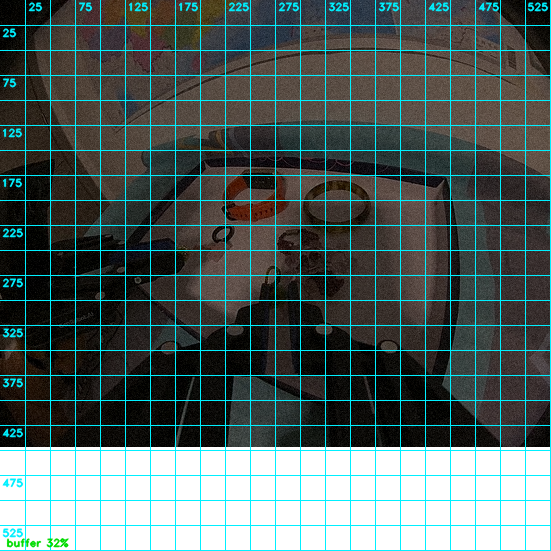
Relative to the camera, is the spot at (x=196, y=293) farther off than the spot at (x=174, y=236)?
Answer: no
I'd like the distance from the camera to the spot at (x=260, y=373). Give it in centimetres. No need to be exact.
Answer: Maybe 7 centimetres.
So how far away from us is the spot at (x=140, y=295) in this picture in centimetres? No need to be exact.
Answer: 19 centimetres, roughly.
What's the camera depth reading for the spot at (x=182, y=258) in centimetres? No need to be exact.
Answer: Depth: 15 centimetres.
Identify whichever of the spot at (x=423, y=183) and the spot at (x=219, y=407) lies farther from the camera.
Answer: Farther: the spot at (x=423, y=183)
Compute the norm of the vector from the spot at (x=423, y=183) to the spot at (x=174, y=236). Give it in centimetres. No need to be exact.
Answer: It's about 27 centimetres.
